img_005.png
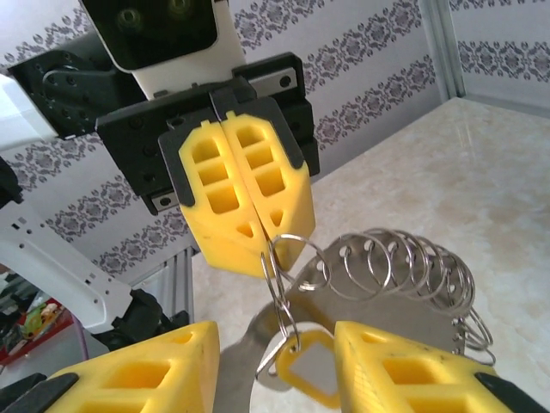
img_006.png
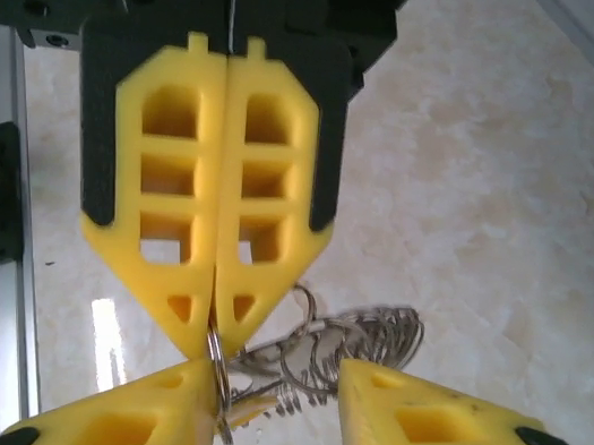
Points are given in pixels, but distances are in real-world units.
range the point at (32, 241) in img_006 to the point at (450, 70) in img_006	0.54 meters
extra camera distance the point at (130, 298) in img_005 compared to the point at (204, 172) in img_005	0.35 meters
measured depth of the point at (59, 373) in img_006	0.43 meters
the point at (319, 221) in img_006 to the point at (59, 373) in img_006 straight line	0.43 meters
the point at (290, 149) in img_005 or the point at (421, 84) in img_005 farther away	The point at (421, 84) in img_005
